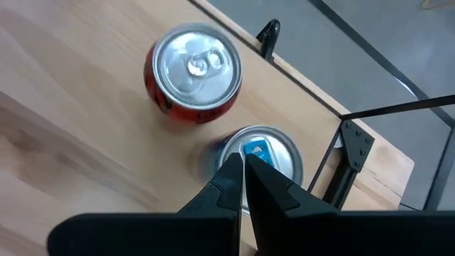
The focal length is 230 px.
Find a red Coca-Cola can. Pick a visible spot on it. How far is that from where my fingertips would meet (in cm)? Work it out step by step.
Where the fingertips would meet: pixel (248, 165), depth ≈ 10.9 cm
Red Coca-Cola can: pixel (193, 64), depth ≈ 13.8 cm
Forward = object depth - fingertip depth = 13.8 - 10.9 = 2.9 cm
Right of the fingertips ≈ -3.0 cm
Down from the fingertips ≈ -5.6 cm
Total distance = sqrt(forward^2 + right^2 + down^2) = sqrt(2.9^2 + (-3.0)^2 + (-5.6)^2) = 7.0 cm
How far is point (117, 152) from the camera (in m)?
0.23
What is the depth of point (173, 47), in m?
0.14
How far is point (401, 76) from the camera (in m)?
1.52
